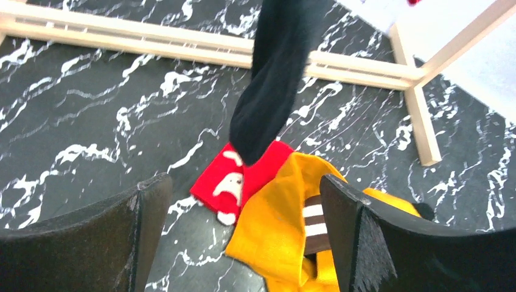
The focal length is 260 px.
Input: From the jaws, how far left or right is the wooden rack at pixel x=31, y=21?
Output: left: 27.1 centimetres
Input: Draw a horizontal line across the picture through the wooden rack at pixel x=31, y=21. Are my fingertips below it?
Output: yes
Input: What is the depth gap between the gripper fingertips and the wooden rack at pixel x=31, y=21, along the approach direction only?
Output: 25.1 centimetres
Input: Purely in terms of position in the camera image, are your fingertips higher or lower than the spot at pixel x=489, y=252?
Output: higher
